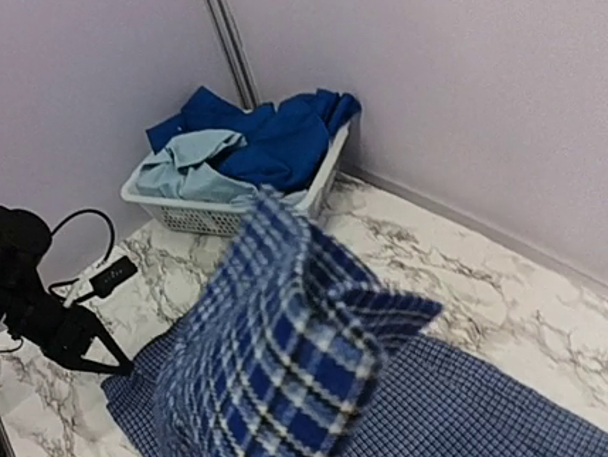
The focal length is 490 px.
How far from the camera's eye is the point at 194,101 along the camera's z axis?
875 millimetres

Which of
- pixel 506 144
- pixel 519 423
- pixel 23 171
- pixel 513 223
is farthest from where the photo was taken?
pixel 23 171

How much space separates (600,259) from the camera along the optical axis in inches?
22.49

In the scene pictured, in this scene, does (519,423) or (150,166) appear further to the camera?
(150,166)

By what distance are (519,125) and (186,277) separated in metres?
0.533

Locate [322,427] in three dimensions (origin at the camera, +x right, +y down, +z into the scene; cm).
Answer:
(0.3, 2.7, 6.3)

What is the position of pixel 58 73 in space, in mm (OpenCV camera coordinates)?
(-399, -263, 710)

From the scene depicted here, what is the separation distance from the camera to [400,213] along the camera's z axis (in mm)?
757

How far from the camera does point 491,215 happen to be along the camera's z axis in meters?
0.692

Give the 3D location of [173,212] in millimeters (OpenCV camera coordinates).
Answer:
(-210, -27, 770)

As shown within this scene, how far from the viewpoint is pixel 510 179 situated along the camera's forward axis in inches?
24.52

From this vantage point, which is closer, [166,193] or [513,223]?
[513,223]

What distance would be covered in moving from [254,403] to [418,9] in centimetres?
60.1

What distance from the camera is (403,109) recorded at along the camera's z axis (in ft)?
2.310

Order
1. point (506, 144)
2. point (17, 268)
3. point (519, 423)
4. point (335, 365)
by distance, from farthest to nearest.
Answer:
point (506, 144) > point (519, 423) > point (17, 268) > point (335, 365)

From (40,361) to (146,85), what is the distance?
0.521 metres

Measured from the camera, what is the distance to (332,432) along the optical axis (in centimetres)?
6.2

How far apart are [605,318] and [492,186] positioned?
0.239 metres

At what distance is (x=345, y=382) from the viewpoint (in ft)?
0.204

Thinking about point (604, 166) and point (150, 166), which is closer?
point (604, 166)

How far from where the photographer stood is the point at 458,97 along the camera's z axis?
61.0cm

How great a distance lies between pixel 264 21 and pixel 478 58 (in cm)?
41.7

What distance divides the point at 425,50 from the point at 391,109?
136 millimetres
